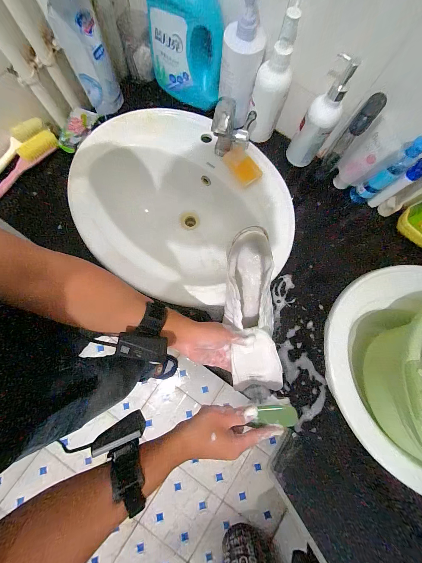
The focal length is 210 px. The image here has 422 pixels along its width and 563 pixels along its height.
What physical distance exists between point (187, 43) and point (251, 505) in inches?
66.19

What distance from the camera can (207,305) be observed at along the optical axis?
1.493ft

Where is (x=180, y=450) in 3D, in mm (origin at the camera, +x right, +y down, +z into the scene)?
(-43, 233, 293)

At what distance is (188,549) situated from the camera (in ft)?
3.201

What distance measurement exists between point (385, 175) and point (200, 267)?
44.6 centimetres

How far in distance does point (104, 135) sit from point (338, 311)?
670 mm

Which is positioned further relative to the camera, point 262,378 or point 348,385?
point 348,385

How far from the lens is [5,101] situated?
43.5 centimetres

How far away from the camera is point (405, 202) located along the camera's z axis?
0.460 metres

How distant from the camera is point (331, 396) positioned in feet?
1.446

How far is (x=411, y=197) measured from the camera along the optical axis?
17.64 inches

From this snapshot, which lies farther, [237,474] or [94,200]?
[237,474]

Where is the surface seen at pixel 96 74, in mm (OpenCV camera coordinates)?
(-241, -433, 443)

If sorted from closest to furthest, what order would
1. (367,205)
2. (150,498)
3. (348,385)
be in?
(348,385) → (367,205) → (150,498)

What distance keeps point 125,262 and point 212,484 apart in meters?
1.213

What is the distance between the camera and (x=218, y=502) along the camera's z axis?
101.9 cm

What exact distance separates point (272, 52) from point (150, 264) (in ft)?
1.524

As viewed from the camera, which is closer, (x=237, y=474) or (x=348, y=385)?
(x=348, y=385)

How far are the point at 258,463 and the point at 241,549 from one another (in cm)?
29.4

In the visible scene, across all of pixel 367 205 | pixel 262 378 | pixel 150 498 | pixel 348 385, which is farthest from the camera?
pixel 150 498

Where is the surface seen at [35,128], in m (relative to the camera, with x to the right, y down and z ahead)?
(-0.395, -0.344, 0.475)

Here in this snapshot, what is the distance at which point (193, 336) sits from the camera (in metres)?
0.351

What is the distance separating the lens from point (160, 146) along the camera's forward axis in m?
0.514
